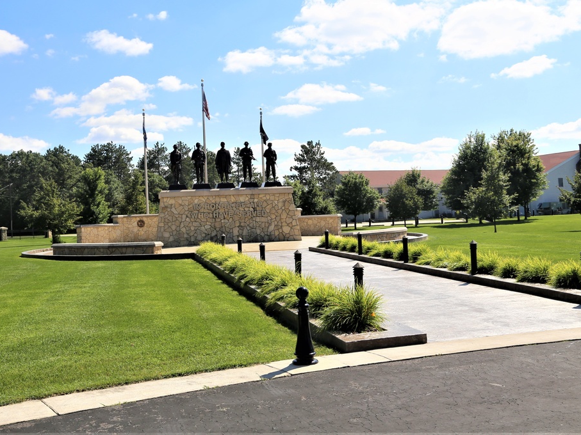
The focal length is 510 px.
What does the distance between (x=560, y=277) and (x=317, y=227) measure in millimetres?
23288

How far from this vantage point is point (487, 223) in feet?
177

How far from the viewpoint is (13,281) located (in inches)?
579

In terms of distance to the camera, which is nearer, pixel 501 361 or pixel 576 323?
pixel 501 361

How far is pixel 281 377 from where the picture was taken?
5.69 meters

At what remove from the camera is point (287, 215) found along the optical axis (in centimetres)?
2970

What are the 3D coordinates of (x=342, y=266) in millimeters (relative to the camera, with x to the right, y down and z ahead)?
(1670, 1575, 16500)

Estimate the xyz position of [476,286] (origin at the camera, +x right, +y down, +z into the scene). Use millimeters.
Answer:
(4330, 1600, 11858)

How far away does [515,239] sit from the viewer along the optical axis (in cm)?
2685

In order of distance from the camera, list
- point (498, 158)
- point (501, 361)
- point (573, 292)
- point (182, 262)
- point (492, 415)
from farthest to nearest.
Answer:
point (498, 158) → point (182, 262) → point (573, 292) → point (501, 361) → point (492, 415)

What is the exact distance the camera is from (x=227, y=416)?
4602mm

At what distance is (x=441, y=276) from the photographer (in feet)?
44.9

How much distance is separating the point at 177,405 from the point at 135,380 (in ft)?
3.53

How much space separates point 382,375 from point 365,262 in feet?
41.7

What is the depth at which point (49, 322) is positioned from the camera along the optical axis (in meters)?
8.89

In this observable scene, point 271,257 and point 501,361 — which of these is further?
point 271,257

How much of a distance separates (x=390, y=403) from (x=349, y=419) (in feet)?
1.69

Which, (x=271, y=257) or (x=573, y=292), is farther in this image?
(x=271, y=257)

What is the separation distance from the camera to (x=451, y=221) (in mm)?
73099

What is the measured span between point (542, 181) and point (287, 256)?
49.6 m

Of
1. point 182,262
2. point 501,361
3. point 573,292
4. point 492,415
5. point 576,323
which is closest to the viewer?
point 492,415

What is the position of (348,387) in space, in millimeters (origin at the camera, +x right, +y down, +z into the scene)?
(594, 1732, 5227)

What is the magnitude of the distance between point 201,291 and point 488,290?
6.58m
